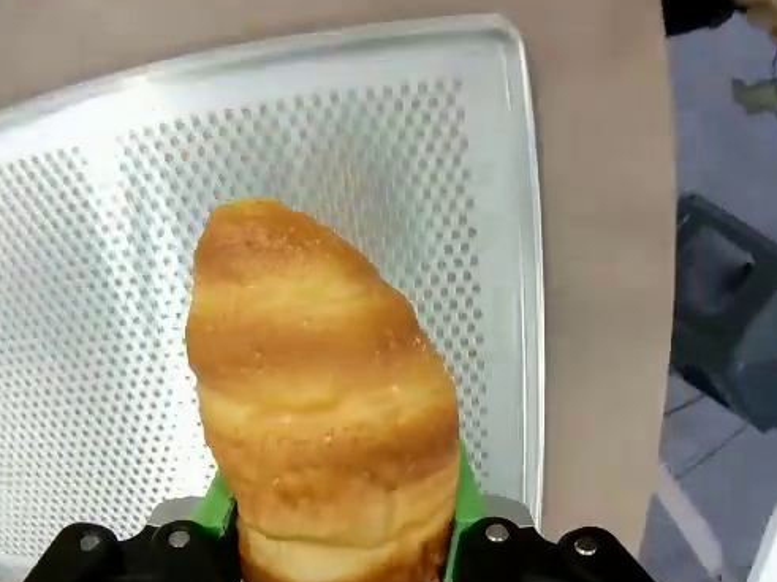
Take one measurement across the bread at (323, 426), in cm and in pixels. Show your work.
True span ≈ 4.8 cm
Edges: (213, 450), (455, 399)
Span in pixels = √((455 − 213)² + (450 − 399)²) = 247 px
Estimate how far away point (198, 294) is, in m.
0.105
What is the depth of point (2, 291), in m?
0.282
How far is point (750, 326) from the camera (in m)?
0.782
